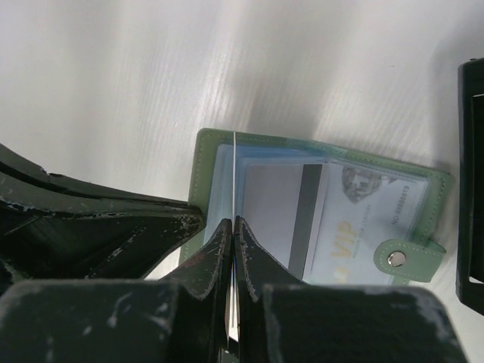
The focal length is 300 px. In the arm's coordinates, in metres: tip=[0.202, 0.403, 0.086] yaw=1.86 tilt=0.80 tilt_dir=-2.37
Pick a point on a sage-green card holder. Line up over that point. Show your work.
Sage-green card holder: pixel (343, 215)
Going straight down, the gripper lands at: (267, 202)
Gap right in the image: about 0.046 m
Gap up in the image: about -0.007 m
Image right, in the arm's axes = (cos(yaw), sin(yaw)) = (cos(1.86), sin(1.86)) = (-0.285, 0.958)
Image up, in the arm's axes = (-sin(yaw), cos(yaw)) = (-0.958, -0.285)
Move = gap right * image right + gap up * image up = 0.046 * (-0.285, 0.958) + (-0.007) * (-0.958, -0.285) = (-0.006, 0.046) m
Goal = tip + move = (0.202, 0.403) + (-0.006, 0.046) = (0.196, 0.449) m
Distance to move = sqrt((-0.006)^2 + 0.046^2) = 0.046 m
Lined up before the move (within 0.02 m)? 0.046 >= 0.02, so no
